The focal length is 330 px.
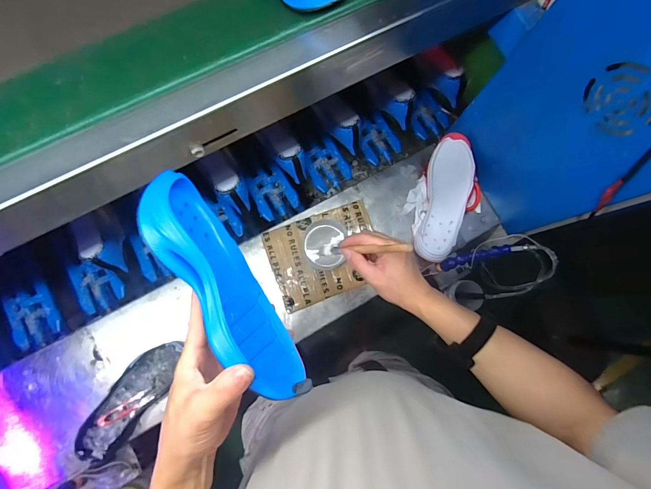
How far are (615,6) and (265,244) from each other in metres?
0.657

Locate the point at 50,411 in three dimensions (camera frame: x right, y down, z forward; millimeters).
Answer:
(-542, 329, 651)

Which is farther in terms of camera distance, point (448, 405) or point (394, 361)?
point (394, 361)

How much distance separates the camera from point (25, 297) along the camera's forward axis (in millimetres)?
718

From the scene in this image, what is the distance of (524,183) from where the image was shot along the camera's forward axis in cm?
69.9

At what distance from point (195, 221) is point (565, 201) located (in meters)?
0.661

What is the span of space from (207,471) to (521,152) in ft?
2.418

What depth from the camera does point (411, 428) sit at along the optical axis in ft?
1.054

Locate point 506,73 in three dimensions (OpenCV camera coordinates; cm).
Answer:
(32.4, -30.6, 59.2)

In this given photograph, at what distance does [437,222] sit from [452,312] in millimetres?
330

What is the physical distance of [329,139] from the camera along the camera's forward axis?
2.685ft

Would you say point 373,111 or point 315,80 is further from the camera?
point 373,111

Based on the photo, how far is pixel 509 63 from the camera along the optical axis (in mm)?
572

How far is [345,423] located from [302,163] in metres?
0.537

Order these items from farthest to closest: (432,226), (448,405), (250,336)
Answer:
(432,226)
(448,405)
(250,336)

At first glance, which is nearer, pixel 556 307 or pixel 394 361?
pixel 394 361

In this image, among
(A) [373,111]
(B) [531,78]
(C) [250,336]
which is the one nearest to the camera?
(C) [250,336]

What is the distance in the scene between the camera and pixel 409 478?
256mm

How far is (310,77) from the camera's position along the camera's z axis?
636 mm

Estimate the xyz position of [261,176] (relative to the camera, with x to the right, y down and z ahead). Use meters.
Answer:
(-0.152, -0.162, 0.790)

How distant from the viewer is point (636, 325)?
134.6 cm

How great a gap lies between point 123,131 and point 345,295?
1.641 ft

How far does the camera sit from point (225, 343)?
0.967ft
